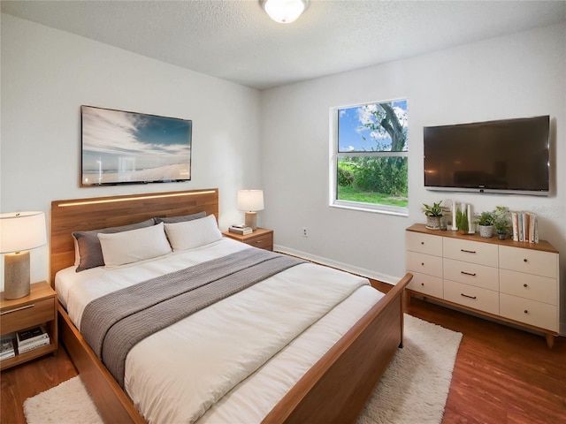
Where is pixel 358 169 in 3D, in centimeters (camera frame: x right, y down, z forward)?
(100, -57, 386)

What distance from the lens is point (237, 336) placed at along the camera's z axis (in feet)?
5.01

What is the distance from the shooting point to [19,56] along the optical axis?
7.66 ft

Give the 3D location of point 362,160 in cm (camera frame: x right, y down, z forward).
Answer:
(104, -68, 381)

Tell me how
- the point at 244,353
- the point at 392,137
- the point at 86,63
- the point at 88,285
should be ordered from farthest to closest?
1. the point at 392,137
2. the point at 86,63
3. the point at 88,285
4. the point at 244,353

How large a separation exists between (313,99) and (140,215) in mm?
2651

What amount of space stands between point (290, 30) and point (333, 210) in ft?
7.24

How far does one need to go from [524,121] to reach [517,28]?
80 centimetres

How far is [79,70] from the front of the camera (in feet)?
8.71

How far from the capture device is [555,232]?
2.46m

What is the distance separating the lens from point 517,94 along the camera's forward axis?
2566 millimetres

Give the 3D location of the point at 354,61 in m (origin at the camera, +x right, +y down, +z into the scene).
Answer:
(0.80, -1.69, 3.26)

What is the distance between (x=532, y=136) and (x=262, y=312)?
2633 mm

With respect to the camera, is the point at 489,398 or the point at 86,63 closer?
the point at 489,398

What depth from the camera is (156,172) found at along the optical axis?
10.8 feet

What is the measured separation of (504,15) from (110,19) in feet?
10.3

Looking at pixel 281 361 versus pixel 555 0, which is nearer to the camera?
pixel 281 361

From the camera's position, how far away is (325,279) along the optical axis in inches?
88.7

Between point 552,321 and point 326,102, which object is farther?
point 326,102

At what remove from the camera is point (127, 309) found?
1775mm

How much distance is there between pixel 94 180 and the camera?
110 inches

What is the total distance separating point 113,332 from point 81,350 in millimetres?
450

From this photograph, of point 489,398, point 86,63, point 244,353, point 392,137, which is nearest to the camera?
point 244,353
